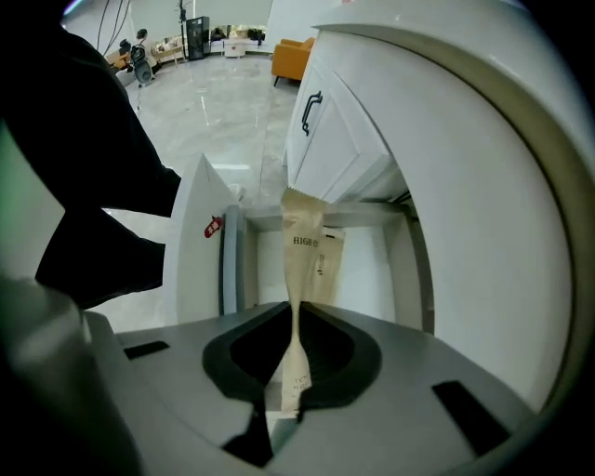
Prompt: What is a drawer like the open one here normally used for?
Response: A drawer is normally used for storing small items.

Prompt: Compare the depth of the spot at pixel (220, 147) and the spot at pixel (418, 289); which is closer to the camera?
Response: In this photo, of the spot at pixel (220, 147) and the spot at pixel (418, 289), the one closer to the camera is the spot at pixel (418, 289).

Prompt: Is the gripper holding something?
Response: Yes, it is.

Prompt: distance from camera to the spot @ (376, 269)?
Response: The distance from the camera to the spot @ (376, 269) is 195 millimetres.

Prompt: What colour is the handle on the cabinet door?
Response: The handle on the cabinet door is black.

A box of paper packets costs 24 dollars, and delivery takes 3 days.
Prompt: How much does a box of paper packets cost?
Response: A box of paper packets costs 24 dollars.

